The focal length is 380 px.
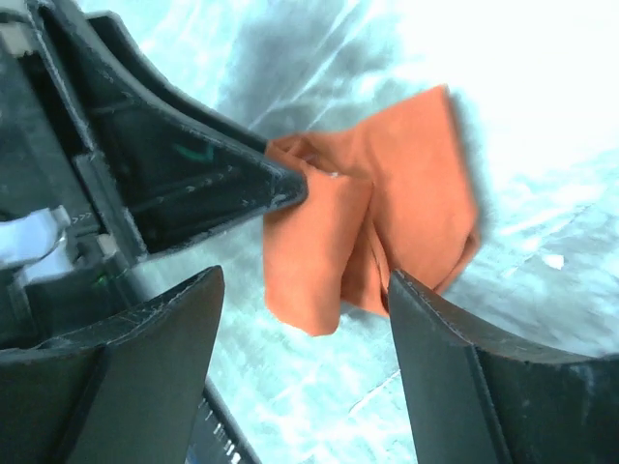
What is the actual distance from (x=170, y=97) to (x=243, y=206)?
2.92 inches

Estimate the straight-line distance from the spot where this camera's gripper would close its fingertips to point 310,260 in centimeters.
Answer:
4.1

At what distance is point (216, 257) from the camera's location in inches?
11.49

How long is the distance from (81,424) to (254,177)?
0.411 ft

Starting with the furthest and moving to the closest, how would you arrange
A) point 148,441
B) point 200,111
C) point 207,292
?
point 200,111
point 207,292
point 148,441

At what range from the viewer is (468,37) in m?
0.163

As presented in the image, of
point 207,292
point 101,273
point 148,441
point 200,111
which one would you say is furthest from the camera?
point 101,273

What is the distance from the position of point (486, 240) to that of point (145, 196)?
14.9 cm

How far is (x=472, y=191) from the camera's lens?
0.169 metres

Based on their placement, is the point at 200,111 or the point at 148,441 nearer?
the point at 148,441

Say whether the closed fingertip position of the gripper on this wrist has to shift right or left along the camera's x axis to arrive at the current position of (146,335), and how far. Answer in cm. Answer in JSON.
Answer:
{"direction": "left", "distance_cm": 3.3}

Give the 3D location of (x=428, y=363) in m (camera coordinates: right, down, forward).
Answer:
(0.027, 0.033, 0.092)

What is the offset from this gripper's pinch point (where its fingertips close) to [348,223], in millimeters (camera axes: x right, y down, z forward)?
(21, -22, 34)

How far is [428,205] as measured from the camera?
17.3 cm

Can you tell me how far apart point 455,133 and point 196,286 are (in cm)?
12.1

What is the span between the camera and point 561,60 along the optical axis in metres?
0.144

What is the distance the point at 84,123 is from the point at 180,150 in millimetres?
36

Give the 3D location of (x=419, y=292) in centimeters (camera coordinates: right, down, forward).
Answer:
(3.1, 1.9, 11.4)

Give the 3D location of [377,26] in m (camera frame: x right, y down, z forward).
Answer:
(0.030, -0.101, 0.188)

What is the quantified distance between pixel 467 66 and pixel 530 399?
0.153 metres

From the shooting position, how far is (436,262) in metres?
0.179

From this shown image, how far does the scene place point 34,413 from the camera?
0.182 feet

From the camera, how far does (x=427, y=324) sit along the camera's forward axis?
9.3 cm

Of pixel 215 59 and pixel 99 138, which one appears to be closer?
pixel 99 138

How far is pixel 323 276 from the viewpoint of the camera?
0.620 ft

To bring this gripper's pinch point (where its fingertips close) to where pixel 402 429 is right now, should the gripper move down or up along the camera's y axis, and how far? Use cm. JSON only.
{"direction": "down", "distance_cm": 9.1}

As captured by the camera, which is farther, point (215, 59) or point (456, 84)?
point (215, 59)
